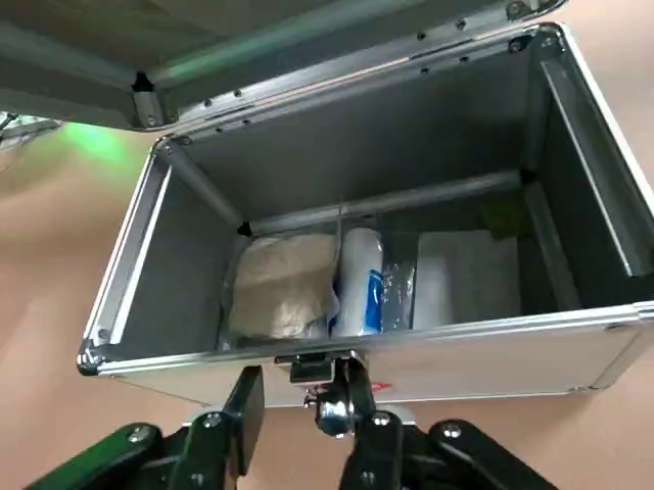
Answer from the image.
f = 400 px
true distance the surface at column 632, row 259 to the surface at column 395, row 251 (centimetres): 17
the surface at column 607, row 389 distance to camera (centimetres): 21
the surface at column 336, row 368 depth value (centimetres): 15
